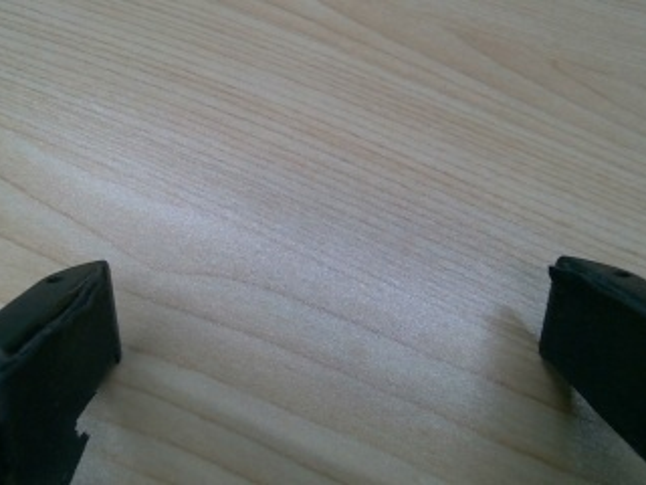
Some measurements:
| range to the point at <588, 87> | 0.138 m. |
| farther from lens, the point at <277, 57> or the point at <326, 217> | The point at <277, 57>. |
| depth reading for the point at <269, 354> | 0.095 m. |
